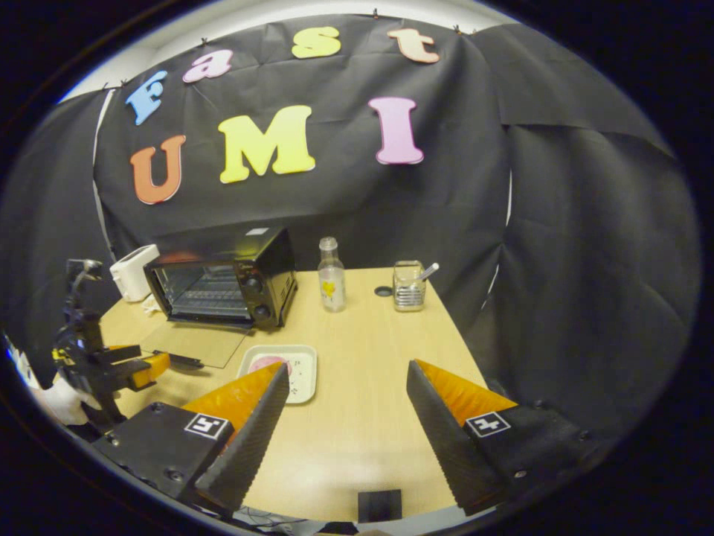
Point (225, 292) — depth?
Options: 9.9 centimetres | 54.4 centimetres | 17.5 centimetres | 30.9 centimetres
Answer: 54.4 centimetres
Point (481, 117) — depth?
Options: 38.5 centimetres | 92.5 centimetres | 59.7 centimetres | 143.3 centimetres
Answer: 59.7 centimetres
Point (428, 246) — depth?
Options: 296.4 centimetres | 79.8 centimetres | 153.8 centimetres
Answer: 79.8 centimetres
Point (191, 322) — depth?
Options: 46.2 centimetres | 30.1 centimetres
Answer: 46.2 centimetres
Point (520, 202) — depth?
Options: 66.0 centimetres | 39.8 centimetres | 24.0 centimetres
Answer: 66.0 centimetres
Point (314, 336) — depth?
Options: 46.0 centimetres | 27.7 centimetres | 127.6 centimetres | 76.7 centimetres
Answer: 46.0 centimetres
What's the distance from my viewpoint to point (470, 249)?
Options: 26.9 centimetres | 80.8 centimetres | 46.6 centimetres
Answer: 80.8 centimetres
